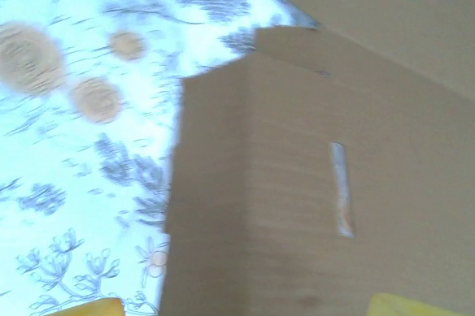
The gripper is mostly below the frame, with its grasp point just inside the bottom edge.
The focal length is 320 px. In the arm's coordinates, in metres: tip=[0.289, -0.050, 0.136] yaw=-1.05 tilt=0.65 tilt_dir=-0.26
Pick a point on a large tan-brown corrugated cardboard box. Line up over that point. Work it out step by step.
Large tan-brown corrugated cardboard box: pixel (262, 264)
Going straight down, the gripper lands at: (154, 248)
Gap right in the image ≈ 0.026 m
Gap up in the image ≈ 0.005 m (measured in the arm's xy plane; from this camera angle, the point appears below the landing spot)
Image right, in the arm's axes = (cos(yaw), sin(yaw)) = (cos(-1.05), sin(-1.05)) = (0.498, -0.867)
Image up, in the arm's axes = (-sin(yaw), cos(yaw)) = (0.867, 0.498)
Move = gap right × image right + gap up × image up = 0.026 × (0.498, -0.867) + 0.005 × (0.867, 0.498) = (0.017, -0.020) m
Goal = tip + move = (0.289, -0.050) + (0.017, -0.020) = (0.306, -0.070) m
Length of the move = √(0.017² + (-0.020)²) = 0.026 m
Lined up before the move (within 0.02 m)? 0.026 ≥ 0.02, so no
